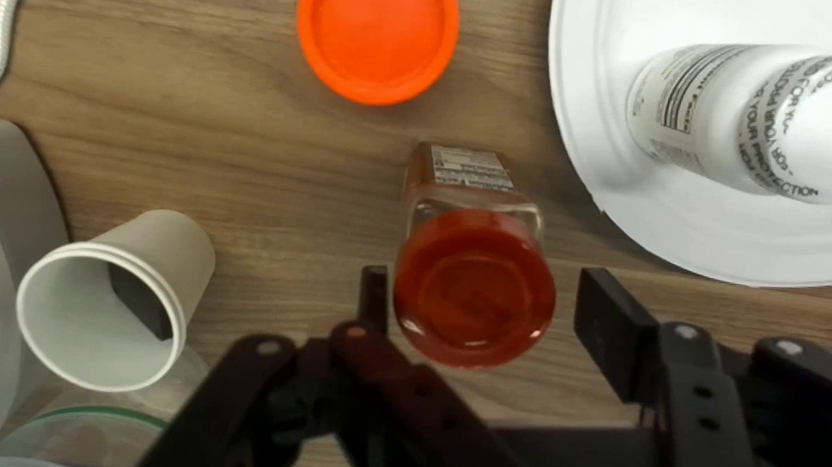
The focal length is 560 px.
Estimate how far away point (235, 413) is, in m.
0.095
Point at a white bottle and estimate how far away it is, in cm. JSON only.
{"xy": [747, 111], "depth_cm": 15.7}
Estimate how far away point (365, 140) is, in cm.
24.1
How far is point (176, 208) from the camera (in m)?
0.258
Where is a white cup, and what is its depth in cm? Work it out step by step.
Position in the image: (89, 339)
Edges: (96, 238), (154, 381)
Size in the image = √((154 - 96)² + (381 - 238)²) = 154 px
True size ≈ 5.9 cm
Distance from the camera = focal length · true size / size in the image = 560 · 5.9 / 154 = 21.5 cm
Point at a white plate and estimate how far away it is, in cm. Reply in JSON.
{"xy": [649, 0], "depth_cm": 21.3}
